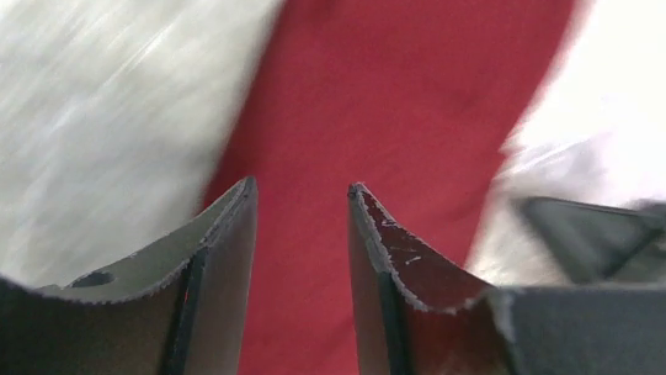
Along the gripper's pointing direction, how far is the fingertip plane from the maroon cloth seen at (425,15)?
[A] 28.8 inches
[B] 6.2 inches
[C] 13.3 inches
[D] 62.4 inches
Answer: B
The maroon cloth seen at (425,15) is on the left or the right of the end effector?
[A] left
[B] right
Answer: B
